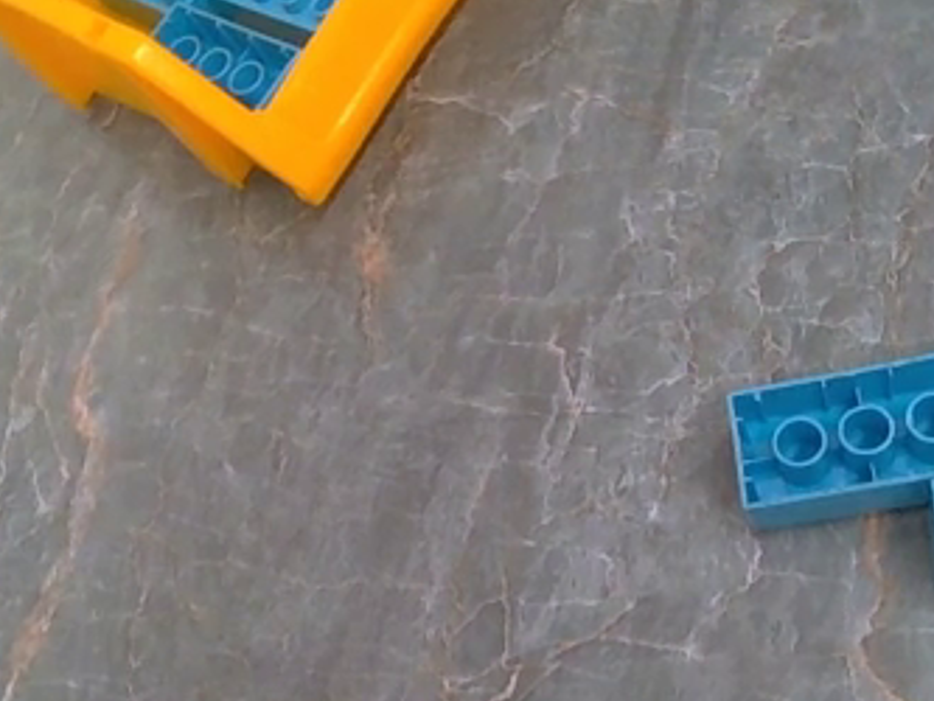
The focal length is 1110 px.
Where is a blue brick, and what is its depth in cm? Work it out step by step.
Pixel: (842, 444)
Endpoints: (859, 370), (885, 508)
Span in the image = sqrt((885 - 859)^2 + (508 - 370)^2) = 140 px
Physical span ≈ 3.5 cm
Distance = focal length * physical span / span in the image = 1110 * 3.5 / 140 = 27.8 cm
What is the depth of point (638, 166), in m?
0.336
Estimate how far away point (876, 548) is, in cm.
27.9
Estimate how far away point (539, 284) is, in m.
0.334
